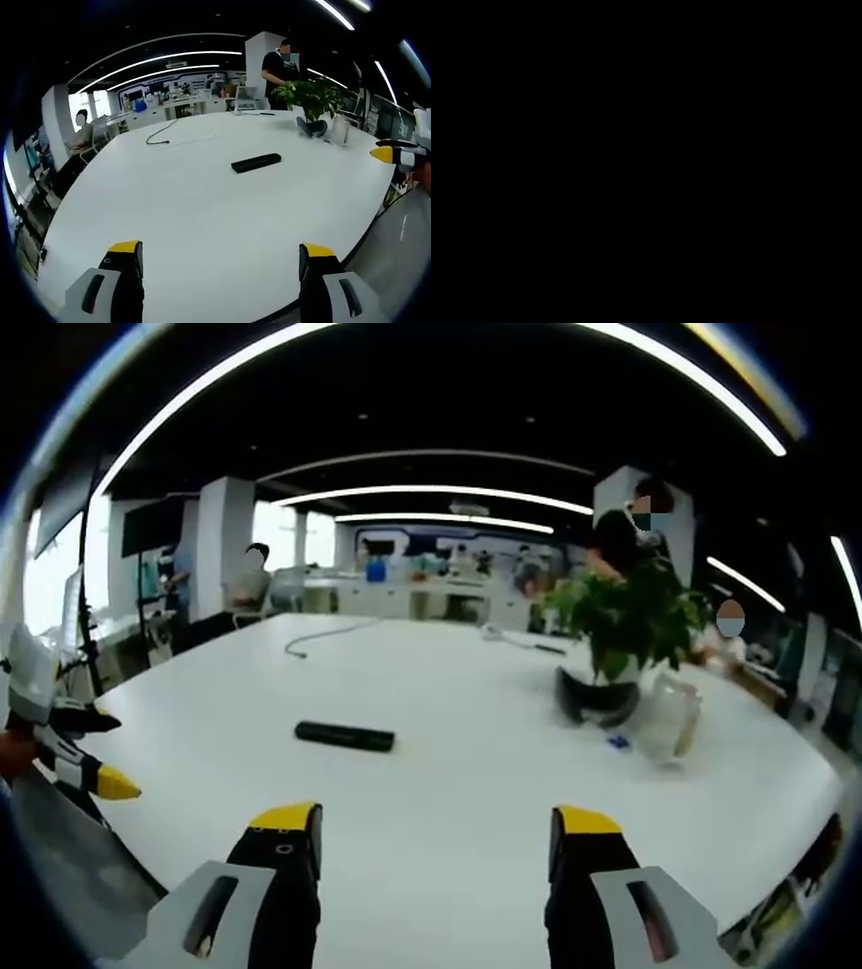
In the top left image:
Question: Quick one: depth of the black remote control located at (256, 163)? Roughly is fine. Tell me briefly.
Answer: 0.38 m or so.

Question: Report the depth value at the plant located at (311, 99). Roughly is fine. Tell me briefly.
Answer: Close to 0.54 m.

Question: From where this photo was taken, how far away is the spot at (339, 225)? Roughly is fine. Tell me briefly.
Answer: It's 0.19 m away.

Question: Which has the lower depth value, the big white table located at (202, 215) or the spot at (145, 79)? Tell me briefly.
Answer: It looks like the big white table located at (202, 215) is nearer.

Question: Given the spot at (164, 116) and the spot at (192, 53), return the one closer to the camera. Tell me briefly.
Answer: The spot at (164, 116) is closest.

